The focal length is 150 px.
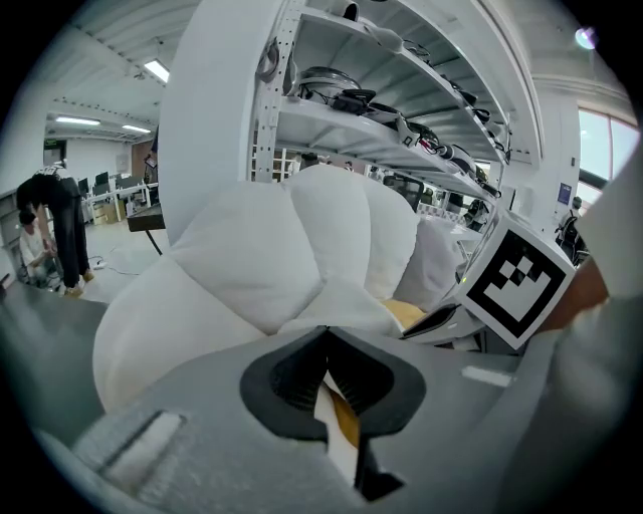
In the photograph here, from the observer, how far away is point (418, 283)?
414 millimetres

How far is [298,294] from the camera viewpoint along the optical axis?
0.229 meters

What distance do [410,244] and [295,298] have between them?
1.252 feet

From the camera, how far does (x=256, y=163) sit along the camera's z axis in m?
0.364

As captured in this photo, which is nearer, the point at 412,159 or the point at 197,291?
the point at 197,291

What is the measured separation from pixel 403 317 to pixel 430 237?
27.4 centimetres

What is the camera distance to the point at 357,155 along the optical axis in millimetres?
948

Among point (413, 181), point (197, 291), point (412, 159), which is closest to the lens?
point (197, 291)

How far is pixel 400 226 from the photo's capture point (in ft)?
1.385

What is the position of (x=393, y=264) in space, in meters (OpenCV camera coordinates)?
(0.200, 0.027, 0.412)

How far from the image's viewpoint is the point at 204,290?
153mm

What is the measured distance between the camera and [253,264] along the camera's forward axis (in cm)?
19.5

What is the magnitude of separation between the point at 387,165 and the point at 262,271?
4.123 ft

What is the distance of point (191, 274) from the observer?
0.148 m

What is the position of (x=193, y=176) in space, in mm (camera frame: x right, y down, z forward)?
(-288, -176, 253)

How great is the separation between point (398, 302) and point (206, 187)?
0.585 m

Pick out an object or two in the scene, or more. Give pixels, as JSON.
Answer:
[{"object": "person", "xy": [50, 232]}]

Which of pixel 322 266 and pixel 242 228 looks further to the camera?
pixel 322 266
